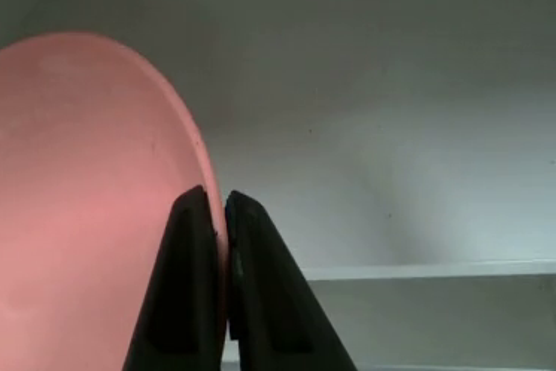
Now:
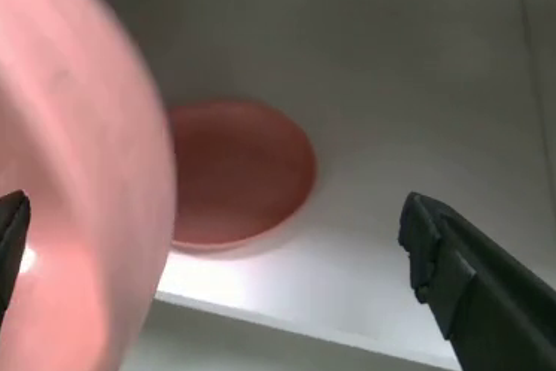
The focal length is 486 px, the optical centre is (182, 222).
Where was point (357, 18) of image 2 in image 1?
out of view
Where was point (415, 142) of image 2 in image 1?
out of view
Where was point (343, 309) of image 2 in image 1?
[382, 233]
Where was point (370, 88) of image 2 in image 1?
out of view
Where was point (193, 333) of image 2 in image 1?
hidden
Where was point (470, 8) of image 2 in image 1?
out of view
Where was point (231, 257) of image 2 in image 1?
hidden
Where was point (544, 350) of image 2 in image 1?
on the gripper
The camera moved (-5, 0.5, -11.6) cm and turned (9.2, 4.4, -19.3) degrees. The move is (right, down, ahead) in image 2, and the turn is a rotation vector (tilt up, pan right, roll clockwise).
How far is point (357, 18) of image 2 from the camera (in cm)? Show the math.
Same point in image 1: out of view, so can't triangulate
Depth by eye ~ 47.8 cm
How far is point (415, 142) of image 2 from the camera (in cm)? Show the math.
Same point in image 1: out of view, so can't triangulate
Depth by eye ~ 38.2 cm
